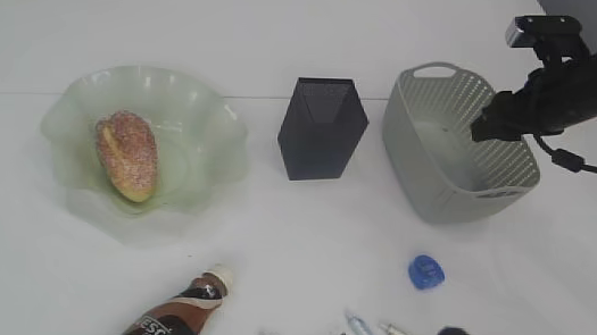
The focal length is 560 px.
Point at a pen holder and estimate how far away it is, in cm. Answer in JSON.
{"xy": [324, 124], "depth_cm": 62.7}
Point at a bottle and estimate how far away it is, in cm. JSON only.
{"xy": [190, 308], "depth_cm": 53.1}
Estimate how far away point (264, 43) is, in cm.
82.9
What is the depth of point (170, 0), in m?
0.821
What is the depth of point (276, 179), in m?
0.703
